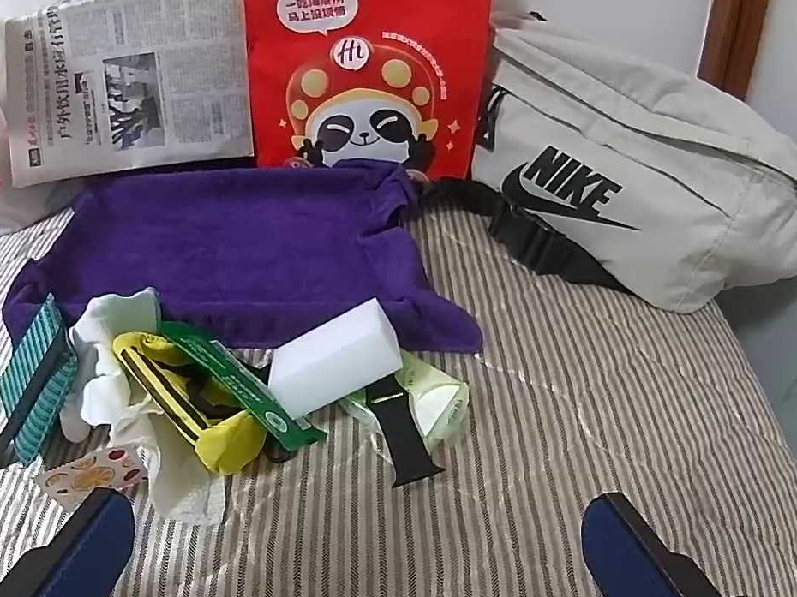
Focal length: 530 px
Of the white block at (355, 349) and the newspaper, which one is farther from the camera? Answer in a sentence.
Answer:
Of the newspaper and the white block at (355, 349), the one farther from the camera is the newspaper.
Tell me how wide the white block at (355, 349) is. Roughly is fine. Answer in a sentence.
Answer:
The breadth of the white block at (355, 349) is about 5 centimeters.
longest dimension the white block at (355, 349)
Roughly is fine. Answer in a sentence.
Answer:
The overall length of the white block at (355, 349) works out to 9 centimeters.
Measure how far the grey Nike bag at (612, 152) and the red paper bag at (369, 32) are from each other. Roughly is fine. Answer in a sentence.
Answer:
The grey Nike bag at (612, 152) and the red paper bag at (369, 32) are 25 centimeters apart.
